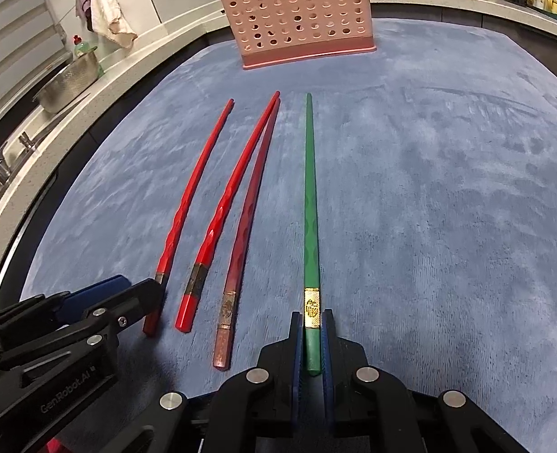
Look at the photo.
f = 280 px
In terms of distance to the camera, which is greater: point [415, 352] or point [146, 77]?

point [146, 77]

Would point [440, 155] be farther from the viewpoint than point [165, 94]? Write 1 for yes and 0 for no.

0

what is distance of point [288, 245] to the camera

15.4 cm

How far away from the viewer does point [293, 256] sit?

14.9 cm

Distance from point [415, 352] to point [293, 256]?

7.9 cm

